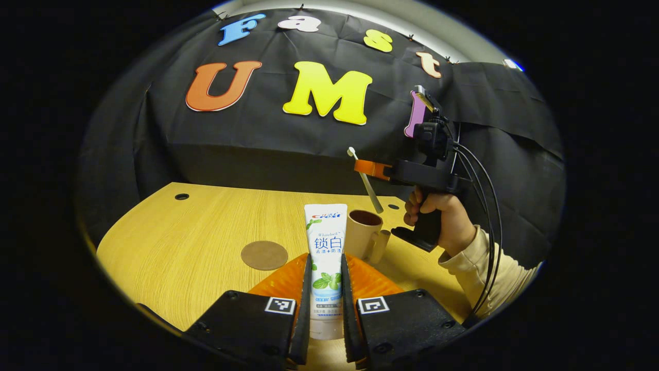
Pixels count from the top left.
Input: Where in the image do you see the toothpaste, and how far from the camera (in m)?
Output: 325,252, 0.128 m
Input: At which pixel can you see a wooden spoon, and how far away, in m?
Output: can't see any wooden spoon
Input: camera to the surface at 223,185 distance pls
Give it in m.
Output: 0.543
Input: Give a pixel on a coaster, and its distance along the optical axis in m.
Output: 264,255, 0.272 m
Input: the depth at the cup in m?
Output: 0.275
